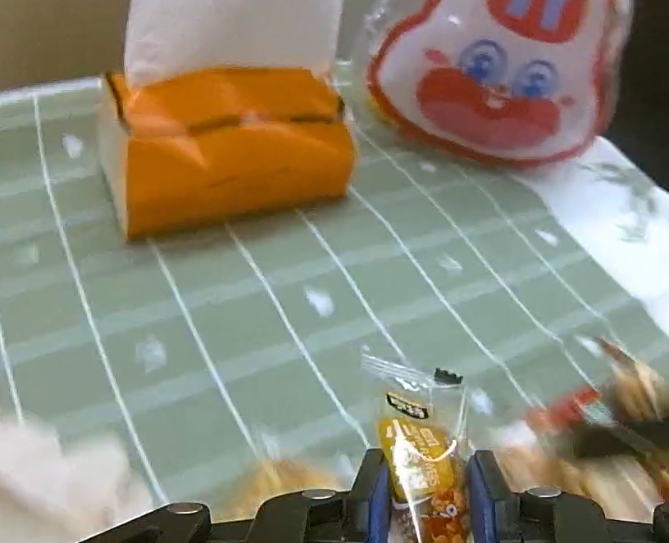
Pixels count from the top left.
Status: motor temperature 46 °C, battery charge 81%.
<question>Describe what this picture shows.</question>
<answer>A gripper holds a small clear and yellow packet above a table with a green checked cloth, with an orange tissue pack and a cartoon-faced bag further back and some blurry items near the front.</answer>
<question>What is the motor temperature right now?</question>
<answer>The motor temperature is 46 °C.</answer>
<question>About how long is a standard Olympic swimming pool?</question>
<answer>An Olympic swimming pool is 50 metres long.</answer>
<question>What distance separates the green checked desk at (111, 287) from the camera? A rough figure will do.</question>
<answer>32 cm</answer>
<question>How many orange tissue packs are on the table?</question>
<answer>Just one</answer>
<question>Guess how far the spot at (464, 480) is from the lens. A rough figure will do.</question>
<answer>13 cm</answer>
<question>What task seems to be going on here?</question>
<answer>Picking up a small packet</answer>
